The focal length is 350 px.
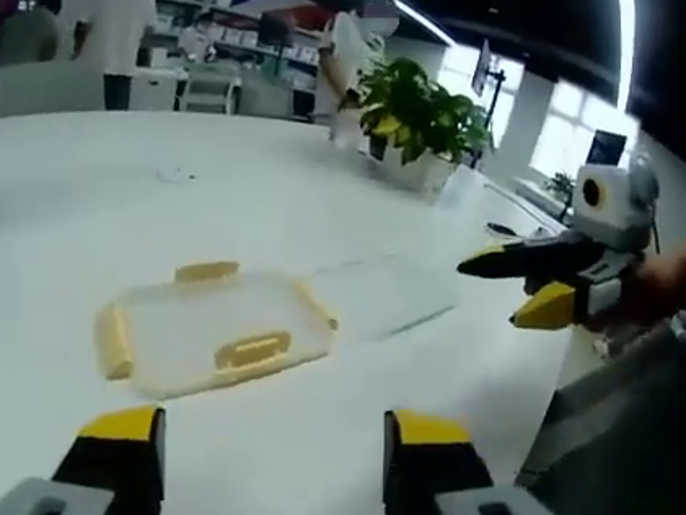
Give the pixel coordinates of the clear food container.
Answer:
(215, 334)

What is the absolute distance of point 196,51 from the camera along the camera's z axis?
3.985m

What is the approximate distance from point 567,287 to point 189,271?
30.0cm

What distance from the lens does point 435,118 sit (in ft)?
2.561

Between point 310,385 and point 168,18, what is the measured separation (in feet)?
18.018

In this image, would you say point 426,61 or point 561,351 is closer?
point 561,351

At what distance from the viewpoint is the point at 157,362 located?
0.711 feet

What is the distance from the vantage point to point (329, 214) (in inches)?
22.12

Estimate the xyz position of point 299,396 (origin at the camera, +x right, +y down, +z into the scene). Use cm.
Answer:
(-3.0, 10.4, 24.2)

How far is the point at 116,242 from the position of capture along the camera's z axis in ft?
1.026

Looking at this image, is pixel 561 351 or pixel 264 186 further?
pixel 264 186

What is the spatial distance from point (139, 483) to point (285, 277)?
1.015ft

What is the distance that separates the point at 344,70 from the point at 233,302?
5.308 ft

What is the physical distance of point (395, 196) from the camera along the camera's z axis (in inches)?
31.10

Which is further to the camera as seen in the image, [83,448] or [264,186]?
[264,186]

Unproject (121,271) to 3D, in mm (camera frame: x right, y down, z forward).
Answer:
(-209, 14, 279)

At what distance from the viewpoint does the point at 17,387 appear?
0.140 metres

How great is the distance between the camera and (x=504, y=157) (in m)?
4.808
